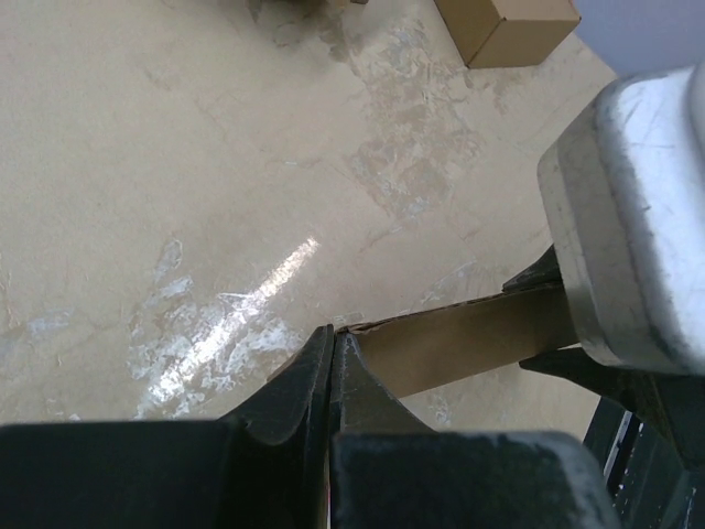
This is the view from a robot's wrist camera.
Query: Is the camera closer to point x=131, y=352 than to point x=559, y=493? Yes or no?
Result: no
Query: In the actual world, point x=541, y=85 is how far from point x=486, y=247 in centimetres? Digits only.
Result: 23.1
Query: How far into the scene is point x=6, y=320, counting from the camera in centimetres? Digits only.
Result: 24.2
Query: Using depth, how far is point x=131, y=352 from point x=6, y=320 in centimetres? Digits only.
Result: 6.9
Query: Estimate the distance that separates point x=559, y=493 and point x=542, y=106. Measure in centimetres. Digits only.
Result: 51.0
